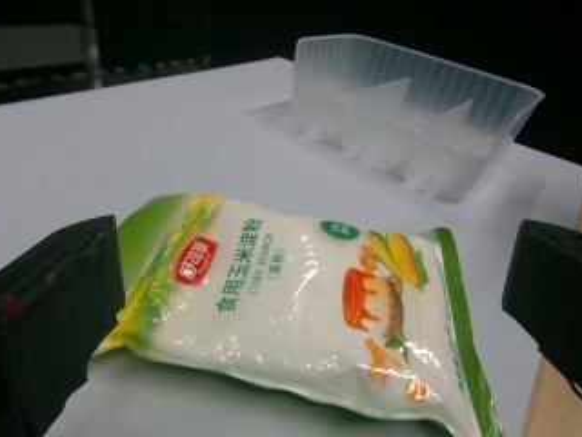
- Compute the depth of the spot at pixel x=321, y=77 in camera coordinates. Use mm.
- Roughly 472 millimetres from the viewpoint.
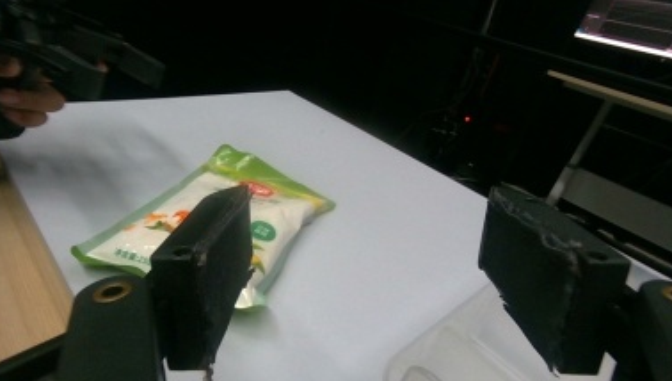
- Compute the depth of the spot at pixel x=402, y=86 in camera coordinates. Use mm.
- Roughly 1877 millimetres from the viewpoint.
